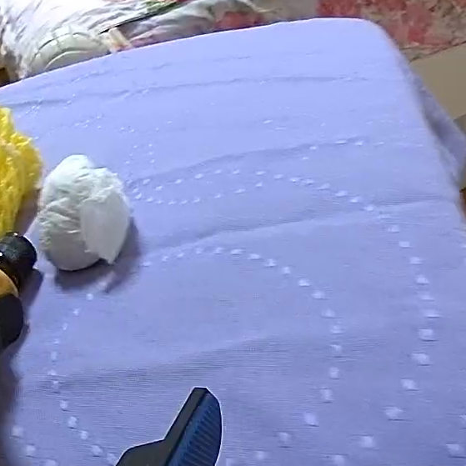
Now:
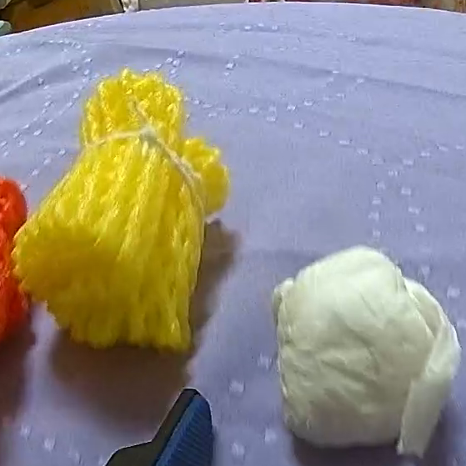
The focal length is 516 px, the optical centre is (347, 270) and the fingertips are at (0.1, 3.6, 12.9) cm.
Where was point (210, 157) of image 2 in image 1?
[25, 142]
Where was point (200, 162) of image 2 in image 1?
[19, 145]
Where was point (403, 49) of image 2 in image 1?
[180, 67]
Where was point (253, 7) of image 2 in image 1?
[95, 61]
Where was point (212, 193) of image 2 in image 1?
[30, 163]
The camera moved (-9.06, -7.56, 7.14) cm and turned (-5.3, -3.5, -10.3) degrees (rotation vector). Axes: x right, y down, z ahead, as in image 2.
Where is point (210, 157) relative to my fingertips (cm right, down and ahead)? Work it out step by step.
In image 1: (25, 142)
Lens distortion: too large to triangulate
Depth ≈ 14.0 cm
Right of the camera ≈ -3.9 cm
Down from the camera ≈ -3.2 cm
From the fingertips = (right, down, depth) - fingertips = (-3.9, -3.2, 14.0) - (0.1, 3.6, 12.9) = (-4.0, -6.8, 1.1) cm
Between the fingers? no
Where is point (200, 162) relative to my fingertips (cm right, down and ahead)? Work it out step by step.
In image 1: (19, 145)
Lens distortion: too large to triangulate
Depth ≈ 13.6 cm
Right of the camera ≈ -4.1 cm
Down from the camera ≈ -3.0 cm
From the fingertips = (right, down, depth) - fingertips = (-4.1, -3.0, 13.6) - (0.1, 3.6, 12.9) = (-4.2, -6.6, 0.7) cm
Between the fingers? no
